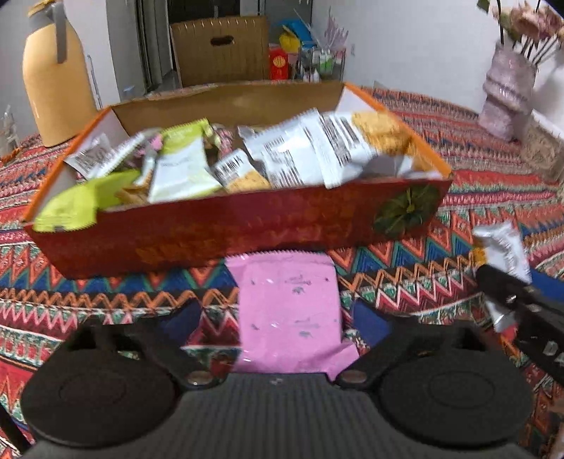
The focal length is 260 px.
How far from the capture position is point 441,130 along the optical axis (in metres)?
0.402

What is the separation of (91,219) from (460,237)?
0.302 metres

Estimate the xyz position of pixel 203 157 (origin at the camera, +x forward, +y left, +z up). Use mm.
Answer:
(191, 58, 60)

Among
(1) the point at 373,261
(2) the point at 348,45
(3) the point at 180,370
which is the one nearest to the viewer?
(3) the point at 180,370

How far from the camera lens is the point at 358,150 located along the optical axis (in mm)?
137

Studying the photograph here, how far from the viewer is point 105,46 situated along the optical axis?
5.152ft

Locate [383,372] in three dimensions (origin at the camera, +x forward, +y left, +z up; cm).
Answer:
(6.2, -2.9, -3.8)

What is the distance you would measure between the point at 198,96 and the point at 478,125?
0.647 metres

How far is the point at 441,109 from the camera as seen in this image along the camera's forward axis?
1.633ft

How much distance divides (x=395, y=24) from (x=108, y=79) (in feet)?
8.146

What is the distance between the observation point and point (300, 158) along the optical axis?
0.178 meters

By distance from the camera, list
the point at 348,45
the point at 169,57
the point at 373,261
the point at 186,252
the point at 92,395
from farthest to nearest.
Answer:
the point at 169,57 → the point at 348,45 → the point at 373,261 → the point at 186,252 → the point at 92,395

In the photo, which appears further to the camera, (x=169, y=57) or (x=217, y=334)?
(x=169, y=57)

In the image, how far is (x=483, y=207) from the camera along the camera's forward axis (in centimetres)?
25.2

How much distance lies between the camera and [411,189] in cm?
16.2

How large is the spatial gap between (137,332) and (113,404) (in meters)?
0.039

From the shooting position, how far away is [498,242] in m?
0.120

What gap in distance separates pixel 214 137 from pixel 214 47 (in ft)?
2.801

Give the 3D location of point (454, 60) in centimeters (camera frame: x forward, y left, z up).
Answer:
(64.9, -65.6, 65.1)

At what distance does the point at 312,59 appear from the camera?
1.567 meters

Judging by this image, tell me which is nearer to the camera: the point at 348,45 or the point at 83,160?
the point at 83,160

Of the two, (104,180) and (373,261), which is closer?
(104,180)

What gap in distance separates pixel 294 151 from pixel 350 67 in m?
1.813
